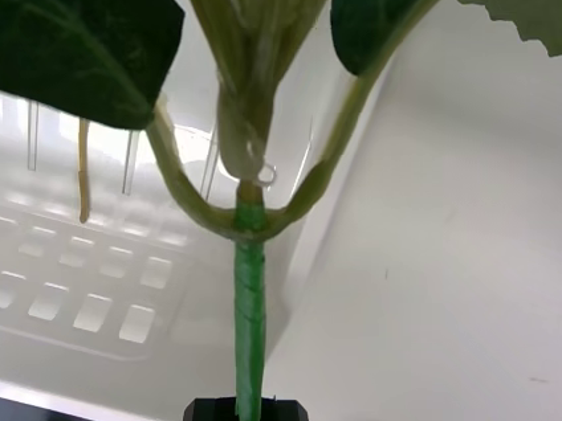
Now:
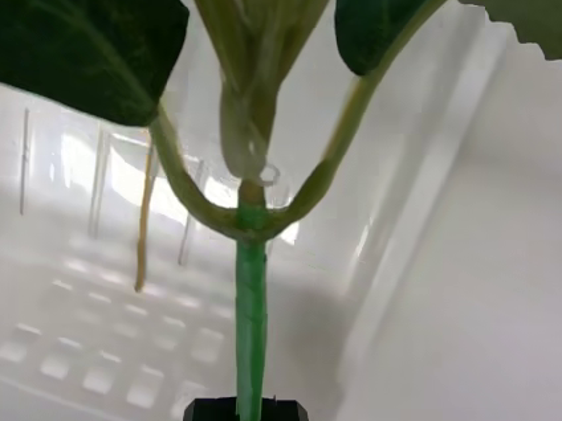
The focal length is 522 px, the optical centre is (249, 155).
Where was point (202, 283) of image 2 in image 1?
[148, 212]
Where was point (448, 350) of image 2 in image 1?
[392, 264]
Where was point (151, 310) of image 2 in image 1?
[98, 240]
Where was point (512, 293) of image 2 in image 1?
[451, 205]
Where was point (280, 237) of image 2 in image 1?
hidden
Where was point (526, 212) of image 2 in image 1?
[464, 124]
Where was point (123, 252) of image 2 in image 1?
[65, 183]
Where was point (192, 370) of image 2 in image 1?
[140, 294]
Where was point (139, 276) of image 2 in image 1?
[83, 207]
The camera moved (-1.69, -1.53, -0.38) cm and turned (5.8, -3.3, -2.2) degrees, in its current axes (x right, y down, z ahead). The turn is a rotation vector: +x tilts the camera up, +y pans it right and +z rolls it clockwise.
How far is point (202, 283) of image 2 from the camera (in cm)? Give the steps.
Match in image 1: (148, 212)
Lens distortion: small
Without the rotation = (148, 212) rotated by (-5.8, 3.3, 2.2) degrees = (174, 262)
Disparity in x = 174 − 202 = -28 px
Pixels from centre = 174 − 249 = -75 px
Depth = (focal length × move right − pixels from centre × move ahead) ÷ disparity = (522 × (-1.69) − (-75) × (-0.38)) ÷ (-28) = (-882.18 − 28.5) ÷ (-28) = -910.68 ÷ (-28) = 32.5 cm
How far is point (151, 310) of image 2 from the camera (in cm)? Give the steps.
Match in image 1: (98, 240)
Lens distortion: small
Without the rotation = (98, 240) rotated by (-5.8, 3.3, 2.2) degrees = (123, 288)
Disparity in x = 123 − 151 = -28 px
Pixels from centre = 123 − 249 = -126 px
Depth = (focal length × move right − pixels from centre × move ahead) ÷ disparity = (522 × (-1.69) − (-126) × (-0.38)) ÷ (-28) = (-882.18 − 47.88) ÷ (-28) = -930.06 ÷ (-28) = 33.2 cm
